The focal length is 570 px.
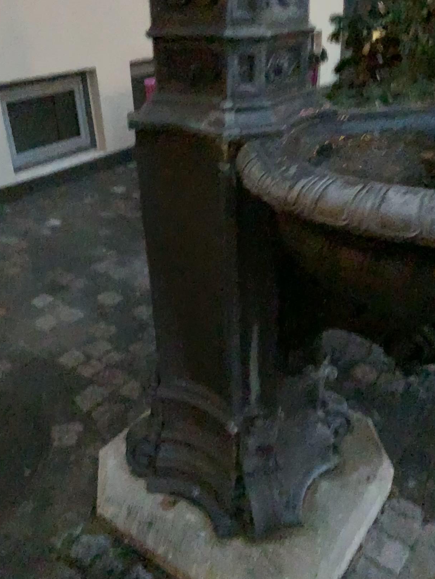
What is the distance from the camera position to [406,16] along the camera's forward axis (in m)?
2.55

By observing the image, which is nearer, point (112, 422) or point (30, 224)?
point (112, 422)

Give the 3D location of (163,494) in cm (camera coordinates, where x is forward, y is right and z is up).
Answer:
(144, -14, -52)

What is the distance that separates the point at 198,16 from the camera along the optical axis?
0.97 metres

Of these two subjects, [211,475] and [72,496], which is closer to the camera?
[211,475]

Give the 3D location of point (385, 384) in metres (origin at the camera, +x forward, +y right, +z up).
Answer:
(1.89, 0.55, -0.32)

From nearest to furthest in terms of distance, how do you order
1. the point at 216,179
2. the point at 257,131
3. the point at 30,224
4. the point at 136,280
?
the point at 257,131 < the point at 216,179 < the point at 136,280 < the point at 30,224

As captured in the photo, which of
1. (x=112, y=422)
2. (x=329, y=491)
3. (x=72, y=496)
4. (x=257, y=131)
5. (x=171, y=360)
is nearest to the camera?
(x=257, y=131)

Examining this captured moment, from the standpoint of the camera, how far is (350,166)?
1.12 meters

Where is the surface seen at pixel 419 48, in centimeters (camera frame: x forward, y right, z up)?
(250, 90, 108)

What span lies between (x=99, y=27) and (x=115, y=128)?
0.70 meters

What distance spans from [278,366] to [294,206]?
0.56 meters

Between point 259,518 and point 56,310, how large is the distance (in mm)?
1342

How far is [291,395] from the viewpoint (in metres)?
1.40

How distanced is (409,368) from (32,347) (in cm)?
149

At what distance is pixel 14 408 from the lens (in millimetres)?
1864

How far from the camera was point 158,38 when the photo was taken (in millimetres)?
1039

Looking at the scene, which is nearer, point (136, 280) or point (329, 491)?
point (329, 491)

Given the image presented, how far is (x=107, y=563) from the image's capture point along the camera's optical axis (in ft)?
4.53

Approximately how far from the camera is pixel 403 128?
3.74 feet

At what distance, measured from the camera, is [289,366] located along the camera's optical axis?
130cm

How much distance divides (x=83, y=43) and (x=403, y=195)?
11.2ft

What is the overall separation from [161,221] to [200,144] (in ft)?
0.69
